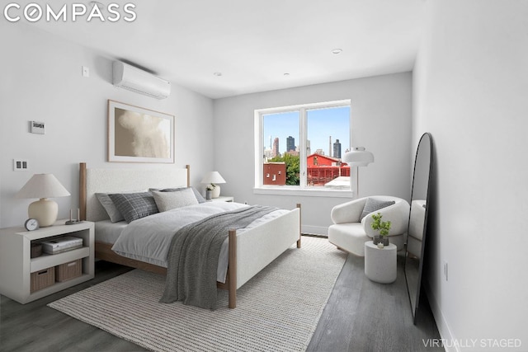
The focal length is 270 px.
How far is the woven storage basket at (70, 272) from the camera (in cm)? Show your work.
Endpoints: (55, 275), (82, 267)
True size: about 27.6 cm
Size in pixels = sqrt((82 - 55)^2 + (275 - 267)^2) = 28 px
Distance = focal length * true size / size in pixels = 270 * 27.6 / 28 = 266.1 cm
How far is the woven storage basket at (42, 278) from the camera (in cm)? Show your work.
Endpoints: (30, 283), (55, 275)
True size: about 24.4 cm
Size in pixels = sqrt((55 - 30)^2 + (283 - 275)^2) = 26 px
Distance = focal length * true size / size in pixels = 270 * 24.4 / 26 = 253.4 cm
